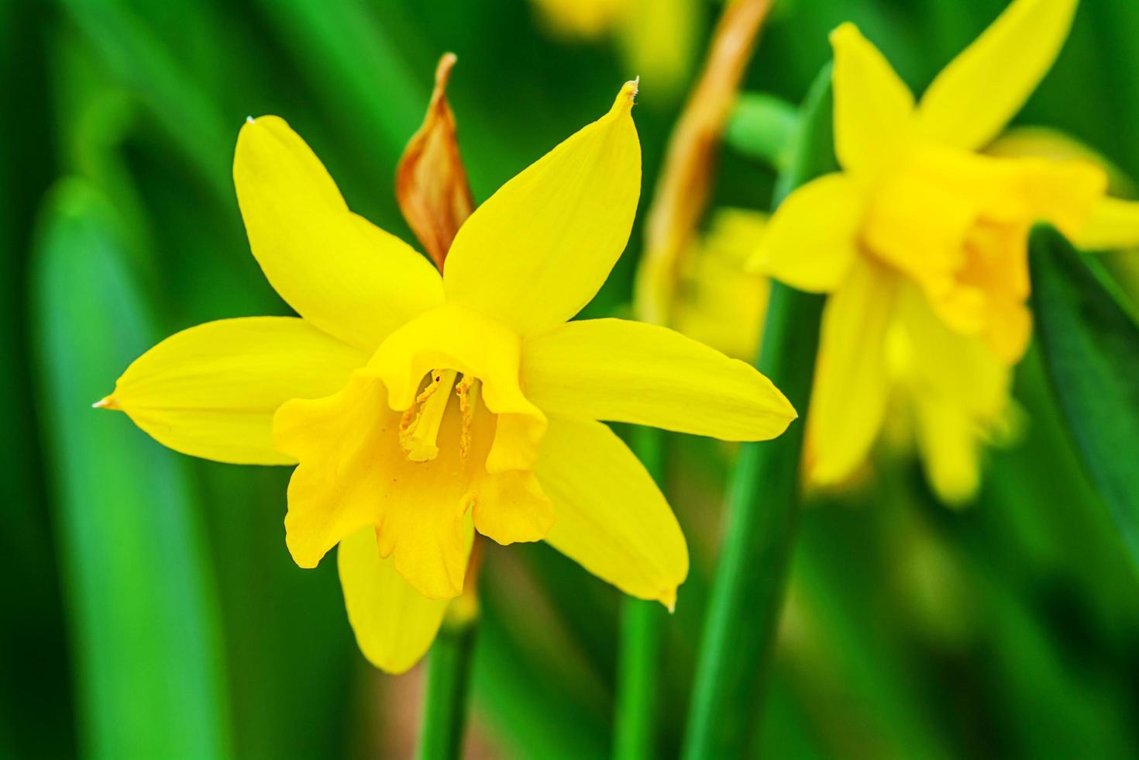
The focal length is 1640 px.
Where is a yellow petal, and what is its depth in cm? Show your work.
Position in the image: (649, 381)
Edge pixels: (524, 354), (793, 410)
Size in pixels = √((793 - 524)² + (410 - 354)²) = 275 px
Real size ≈ 2.4 cm
Depth = focal length · real size / size in pixels = 1640 · 2.4 / 275 = 14.3 cm
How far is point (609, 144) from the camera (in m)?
0.135
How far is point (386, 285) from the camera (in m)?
0.149
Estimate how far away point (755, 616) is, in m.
0.166
